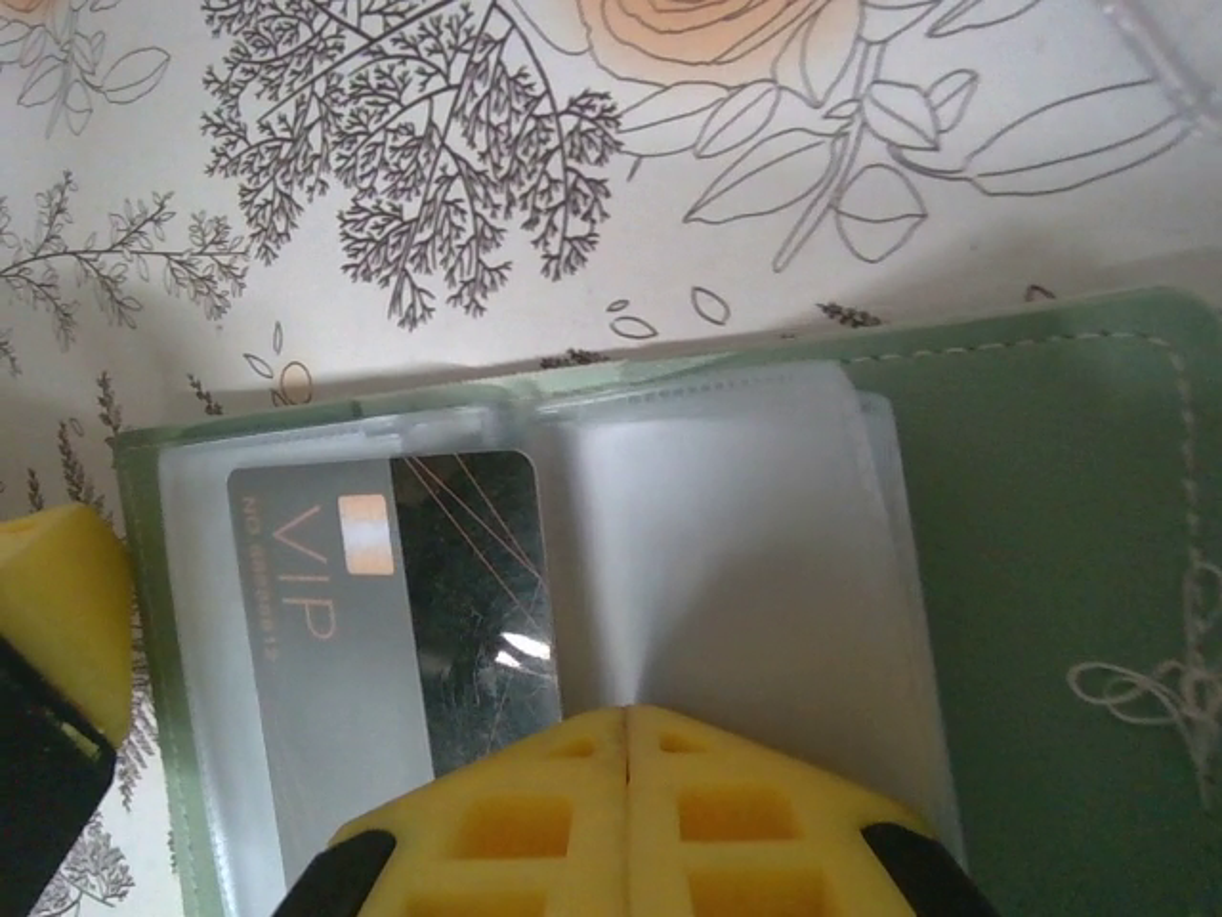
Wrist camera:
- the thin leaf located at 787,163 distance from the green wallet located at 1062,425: 0.039 m
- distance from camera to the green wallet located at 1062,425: 0.070 m
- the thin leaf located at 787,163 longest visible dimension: 0.016 m
